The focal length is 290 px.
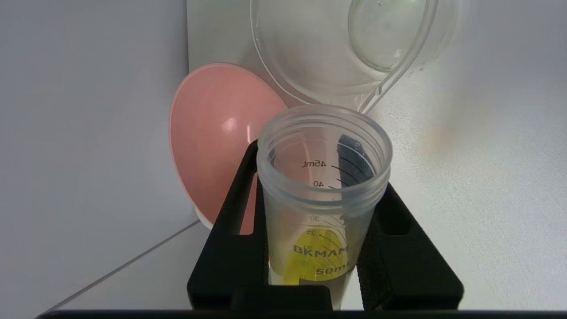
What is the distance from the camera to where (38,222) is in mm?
247

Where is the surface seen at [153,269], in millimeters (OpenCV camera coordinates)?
(-169, 150, 380)

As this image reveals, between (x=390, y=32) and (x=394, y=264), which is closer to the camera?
(x=394, y=264)

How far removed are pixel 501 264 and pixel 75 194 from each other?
36.2 centimetres

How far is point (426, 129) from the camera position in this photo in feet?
0.685

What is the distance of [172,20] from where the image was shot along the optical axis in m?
0.293

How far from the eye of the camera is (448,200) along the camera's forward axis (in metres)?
0.215

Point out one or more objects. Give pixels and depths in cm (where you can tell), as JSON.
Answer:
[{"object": "pink bowl", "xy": [212, 141], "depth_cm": 28.3}, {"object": "beaker", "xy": [354, 48]}]

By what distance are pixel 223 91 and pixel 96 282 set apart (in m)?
0.255

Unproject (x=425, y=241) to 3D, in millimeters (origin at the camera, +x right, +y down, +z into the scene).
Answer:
(38, 22, 75)

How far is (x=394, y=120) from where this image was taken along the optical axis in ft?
0.724

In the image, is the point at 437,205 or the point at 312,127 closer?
the point at 312,127

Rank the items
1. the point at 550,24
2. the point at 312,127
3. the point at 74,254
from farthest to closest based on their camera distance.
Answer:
the point at 74,254, the point at 550,24, the point at 312,127

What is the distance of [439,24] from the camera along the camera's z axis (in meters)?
0.185

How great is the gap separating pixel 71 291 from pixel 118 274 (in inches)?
1.87

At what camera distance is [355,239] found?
0.270ft

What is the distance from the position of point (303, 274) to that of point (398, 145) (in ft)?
0.548

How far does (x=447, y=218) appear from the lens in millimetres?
220
